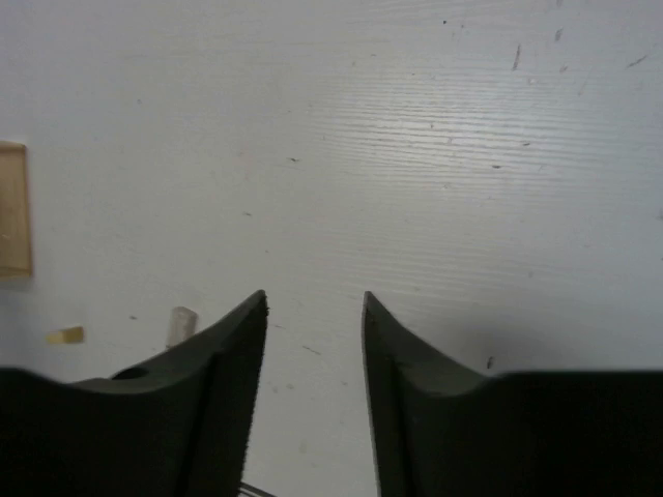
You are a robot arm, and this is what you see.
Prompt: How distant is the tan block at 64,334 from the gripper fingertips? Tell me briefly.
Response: Straight-line range from the fingertips to the tan block at 64,334: 40.6cm.

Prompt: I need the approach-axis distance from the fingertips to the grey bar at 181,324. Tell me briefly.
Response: The approach depth from the fingertips to the grey bar at 181,324 is about 10.3cm.

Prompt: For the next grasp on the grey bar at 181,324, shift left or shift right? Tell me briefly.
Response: With the gripper as reference, the grey bar at 181,324 sits to the left.

